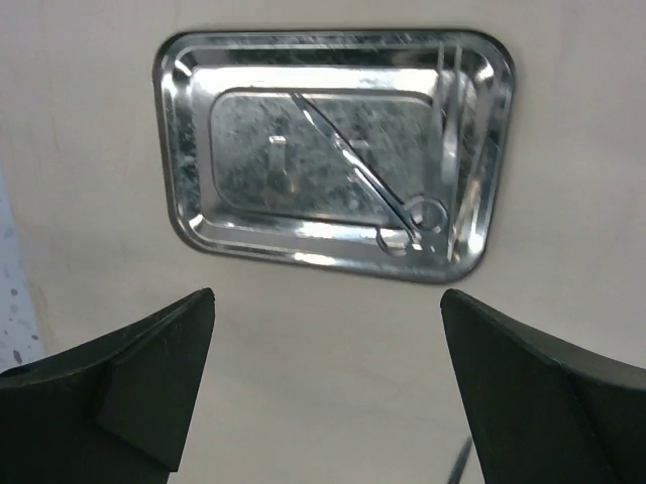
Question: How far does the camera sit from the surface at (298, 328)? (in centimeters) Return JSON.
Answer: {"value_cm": 33.9}

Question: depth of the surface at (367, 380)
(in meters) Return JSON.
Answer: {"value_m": 0.338}

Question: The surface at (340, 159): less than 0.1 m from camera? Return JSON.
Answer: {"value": false}

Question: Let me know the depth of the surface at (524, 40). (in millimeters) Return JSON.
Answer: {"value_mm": 224}

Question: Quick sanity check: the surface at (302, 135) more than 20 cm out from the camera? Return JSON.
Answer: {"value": true}

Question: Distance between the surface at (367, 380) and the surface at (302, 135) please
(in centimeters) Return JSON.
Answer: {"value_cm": 20.8}

